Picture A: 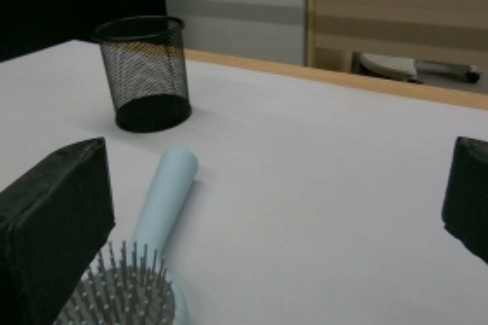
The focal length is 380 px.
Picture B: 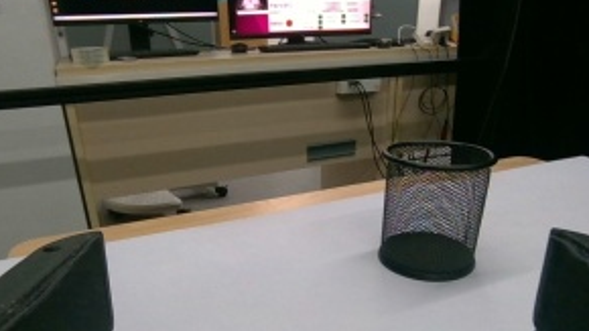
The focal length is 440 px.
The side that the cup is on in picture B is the right.
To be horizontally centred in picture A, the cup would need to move right.
